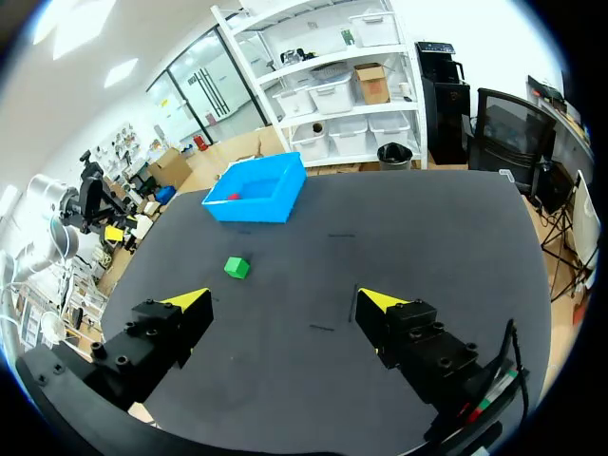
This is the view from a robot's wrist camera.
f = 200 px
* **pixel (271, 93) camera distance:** 292.8cm.
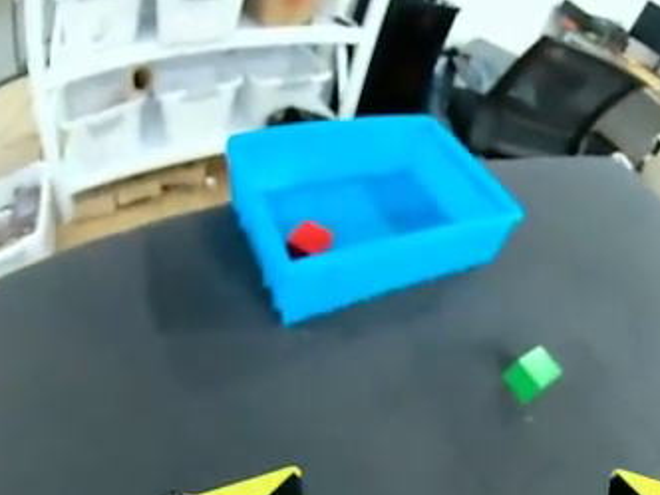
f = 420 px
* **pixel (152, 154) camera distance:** 136.6cm.
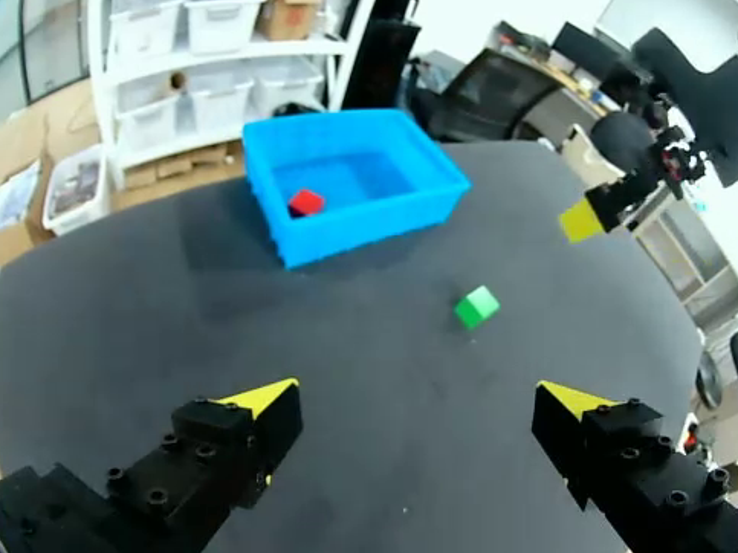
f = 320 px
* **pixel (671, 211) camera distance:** 177.5cm.
